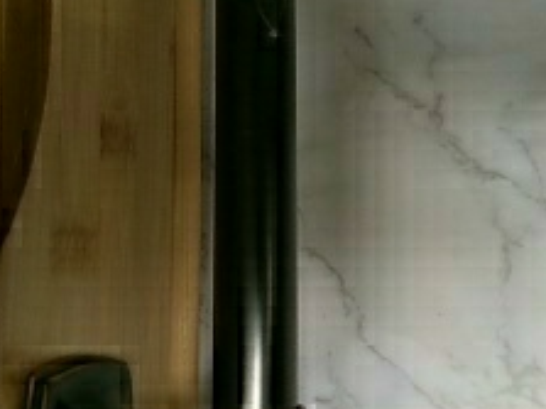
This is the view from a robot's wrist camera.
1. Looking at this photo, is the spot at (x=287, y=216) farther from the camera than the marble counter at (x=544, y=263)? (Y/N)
N
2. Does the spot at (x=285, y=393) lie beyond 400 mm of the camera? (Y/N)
N
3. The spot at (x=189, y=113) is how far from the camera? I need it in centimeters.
About 27.9 cm from the camera.
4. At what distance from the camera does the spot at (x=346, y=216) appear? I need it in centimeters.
Looks like 27.6 cm.
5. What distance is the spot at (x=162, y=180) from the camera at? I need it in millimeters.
Its depth is about 257 mm.
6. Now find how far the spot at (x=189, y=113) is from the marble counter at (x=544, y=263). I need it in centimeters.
Straight line: 13.7 cm.
